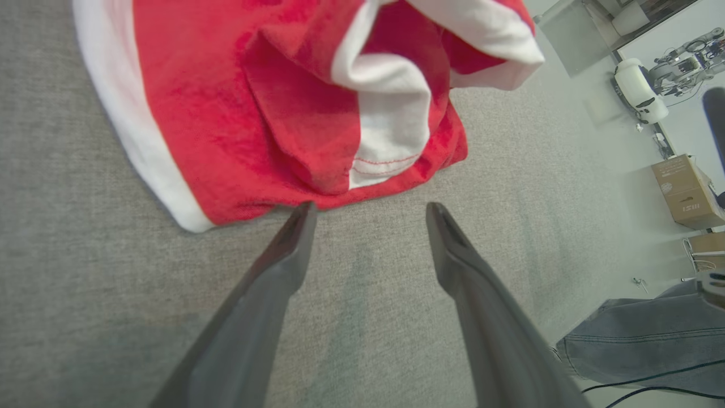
[request] The leg near column 640, row 340: less than 100 cm from camera?
[1] Yes
[2] No
[reply] 1
[request] The spot at column 497, row 126: less than 55 cm from camera?
[1] Yes
[2] No
[reply] 1
[request] The spot at column 481, row 324: less than 14 cm from camera?
[1] No
[2] Yes
[reply] 2
[request] The spot at column 396, row 347: less than 5 cm from camera?
[1] Yes
[2] No
[reply] 2
[request] The spot at column 443, row 301: less than 10 cm from camera?
[1] Yes
[2] No
[reply] 2
[request] The spot at column 555, row 264: less than 39 cm from camera?
[1] No
[2] Yes
[reply] 2
